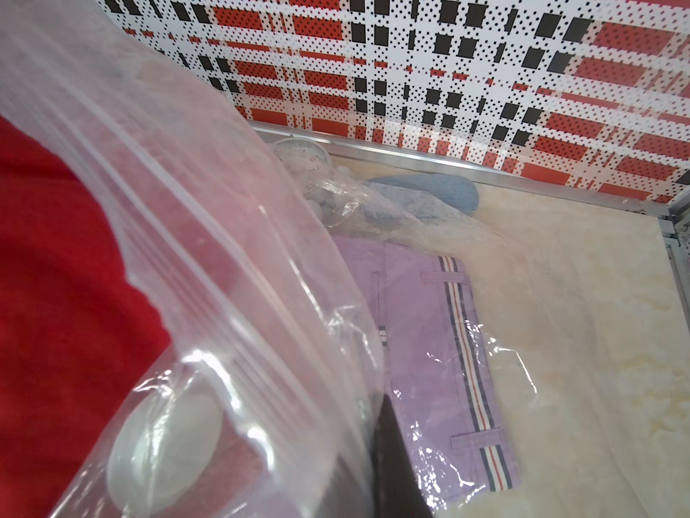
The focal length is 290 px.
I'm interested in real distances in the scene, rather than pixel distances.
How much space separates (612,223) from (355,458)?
0.524m

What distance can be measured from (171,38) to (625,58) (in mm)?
606

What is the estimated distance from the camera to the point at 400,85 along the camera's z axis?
1.362 feet

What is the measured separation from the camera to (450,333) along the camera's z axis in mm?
317

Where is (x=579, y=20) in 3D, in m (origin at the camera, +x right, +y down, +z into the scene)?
(0.254, -0.240, 0.292)

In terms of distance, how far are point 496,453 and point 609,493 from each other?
0.106 meters

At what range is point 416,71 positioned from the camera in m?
0.391

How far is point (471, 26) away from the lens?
32.9 cm

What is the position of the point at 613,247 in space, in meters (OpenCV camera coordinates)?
(0.380, -0.014, 0.380)

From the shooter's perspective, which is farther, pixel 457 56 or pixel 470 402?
pixel 457 56

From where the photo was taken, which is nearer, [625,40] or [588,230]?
[625,40]

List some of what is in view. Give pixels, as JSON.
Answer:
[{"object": "blue-grey cloth", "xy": [426, 192]}]

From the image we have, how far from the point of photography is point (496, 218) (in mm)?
416

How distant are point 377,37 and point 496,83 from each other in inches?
6.60

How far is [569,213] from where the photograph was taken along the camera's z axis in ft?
1.365

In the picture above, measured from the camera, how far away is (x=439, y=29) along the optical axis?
1.125 ft

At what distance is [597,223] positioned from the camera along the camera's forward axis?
40.3cm

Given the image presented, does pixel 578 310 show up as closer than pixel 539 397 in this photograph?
No
